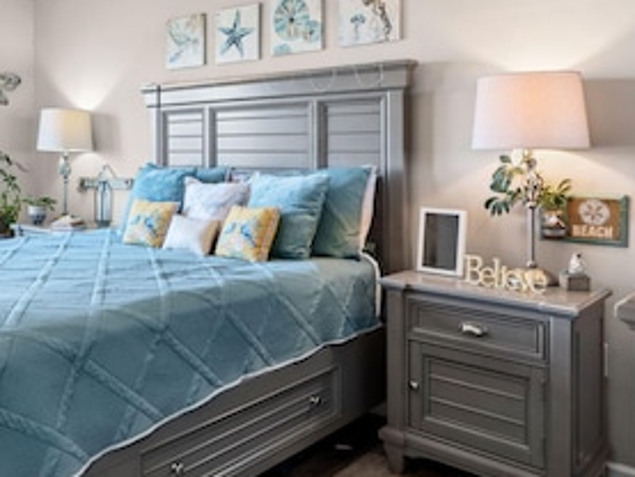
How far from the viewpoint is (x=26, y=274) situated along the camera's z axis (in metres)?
2.39

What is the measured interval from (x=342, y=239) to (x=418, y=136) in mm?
637

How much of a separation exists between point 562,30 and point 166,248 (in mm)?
1970

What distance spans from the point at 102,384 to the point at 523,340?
61.2 inches

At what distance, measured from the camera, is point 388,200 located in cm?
324

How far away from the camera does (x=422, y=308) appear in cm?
279

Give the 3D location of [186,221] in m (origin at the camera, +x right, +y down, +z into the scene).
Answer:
(-0.65, -0.08, 3.09)

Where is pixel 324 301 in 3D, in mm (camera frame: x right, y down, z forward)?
(2, 246, 2749)

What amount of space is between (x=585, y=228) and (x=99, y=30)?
3324mm

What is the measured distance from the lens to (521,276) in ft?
9.13

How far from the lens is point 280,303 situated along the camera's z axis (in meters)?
2.52

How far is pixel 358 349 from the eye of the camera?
9.94ft

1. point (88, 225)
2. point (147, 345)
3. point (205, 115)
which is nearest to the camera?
point (147, 345)

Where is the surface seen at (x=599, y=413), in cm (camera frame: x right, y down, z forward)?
(102, 64, 288)

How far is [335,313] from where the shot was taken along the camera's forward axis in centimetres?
282

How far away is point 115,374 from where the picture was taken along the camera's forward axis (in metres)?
1.85

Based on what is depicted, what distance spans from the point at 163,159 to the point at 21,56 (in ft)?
5.98

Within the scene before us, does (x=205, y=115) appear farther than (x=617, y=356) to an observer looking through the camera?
Yes

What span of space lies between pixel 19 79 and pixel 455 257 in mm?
3624

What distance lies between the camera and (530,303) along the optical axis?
256 cm

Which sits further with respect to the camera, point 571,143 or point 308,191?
point 308,191

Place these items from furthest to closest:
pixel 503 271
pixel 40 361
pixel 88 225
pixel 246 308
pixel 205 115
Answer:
1. pixel 88 225
2. pixel 205 115
3. pixel 503 271
4. pixel 246 308
5. pixel 40 361
